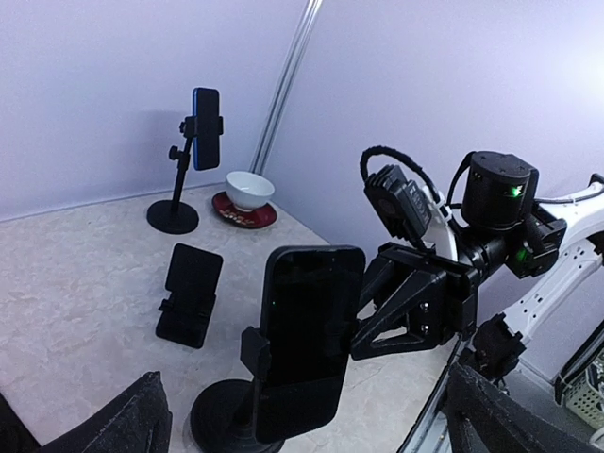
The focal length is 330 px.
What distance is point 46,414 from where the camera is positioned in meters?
0.25

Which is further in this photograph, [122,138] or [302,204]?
[302,204]

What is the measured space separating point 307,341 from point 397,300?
7.1cm

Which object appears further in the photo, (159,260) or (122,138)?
(122,138)

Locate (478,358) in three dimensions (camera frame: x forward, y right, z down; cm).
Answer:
(48.1, 29.8, 22.2)

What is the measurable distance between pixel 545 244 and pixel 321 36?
77.8 cm

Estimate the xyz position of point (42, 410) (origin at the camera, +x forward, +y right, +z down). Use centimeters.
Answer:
(25.3, -29.2, 20.5)

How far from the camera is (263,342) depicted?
0.596ft

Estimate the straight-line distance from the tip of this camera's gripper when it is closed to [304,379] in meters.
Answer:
0.12

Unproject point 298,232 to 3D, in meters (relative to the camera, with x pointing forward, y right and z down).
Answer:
(0.809, -0.011, 0.013)

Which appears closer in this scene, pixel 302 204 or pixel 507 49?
pixel 507 49

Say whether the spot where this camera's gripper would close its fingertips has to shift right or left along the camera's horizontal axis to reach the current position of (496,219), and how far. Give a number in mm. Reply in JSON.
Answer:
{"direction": "right", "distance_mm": 167}

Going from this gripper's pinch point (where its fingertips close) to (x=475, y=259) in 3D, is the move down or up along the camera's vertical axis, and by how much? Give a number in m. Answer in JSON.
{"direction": "up", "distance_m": 0.023}

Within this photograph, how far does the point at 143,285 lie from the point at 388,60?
70.6 cm

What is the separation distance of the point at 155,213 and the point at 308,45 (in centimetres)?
60.1

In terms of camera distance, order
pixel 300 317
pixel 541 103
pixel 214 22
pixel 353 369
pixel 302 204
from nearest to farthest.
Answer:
pixel 300 317 < pixel 353 369 < pixel 541 103 < pixel 214 22 < pixel 302 204

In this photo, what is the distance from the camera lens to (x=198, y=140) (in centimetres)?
53.7

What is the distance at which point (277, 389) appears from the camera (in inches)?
7.66

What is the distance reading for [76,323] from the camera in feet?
1.22

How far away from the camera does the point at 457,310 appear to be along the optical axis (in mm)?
227

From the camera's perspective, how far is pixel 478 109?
24.24 inches

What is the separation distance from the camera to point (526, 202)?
0.25 metres

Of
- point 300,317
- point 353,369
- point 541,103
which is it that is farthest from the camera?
point 541,103

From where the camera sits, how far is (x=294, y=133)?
36.04 inches

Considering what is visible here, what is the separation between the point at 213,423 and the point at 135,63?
62.1 cm

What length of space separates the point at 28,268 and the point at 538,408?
981mm

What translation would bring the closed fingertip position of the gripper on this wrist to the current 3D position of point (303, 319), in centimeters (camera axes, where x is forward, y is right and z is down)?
(10.1, -0.1, 0.5)
